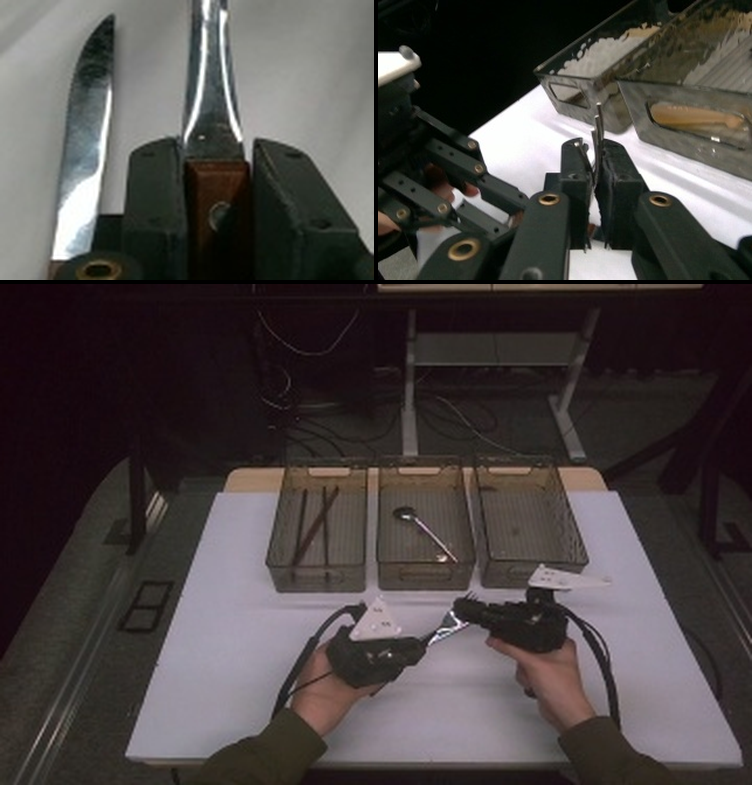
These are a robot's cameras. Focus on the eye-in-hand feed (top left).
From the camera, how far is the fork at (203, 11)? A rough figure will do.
12 cm.
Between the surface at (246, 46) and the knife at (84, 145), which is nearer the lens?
The knife at (84, 145).
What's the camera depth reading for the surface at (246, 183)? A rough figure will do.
10 cm.
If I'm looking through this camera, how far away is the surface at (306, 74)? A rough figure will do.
22 cm.
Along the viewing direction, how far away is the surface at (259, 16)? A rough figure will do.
24 cm.
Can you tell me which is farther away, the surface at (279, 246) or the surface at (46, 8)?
The surface at (46, 8).
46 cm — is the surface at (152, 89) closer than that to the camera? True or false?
True.
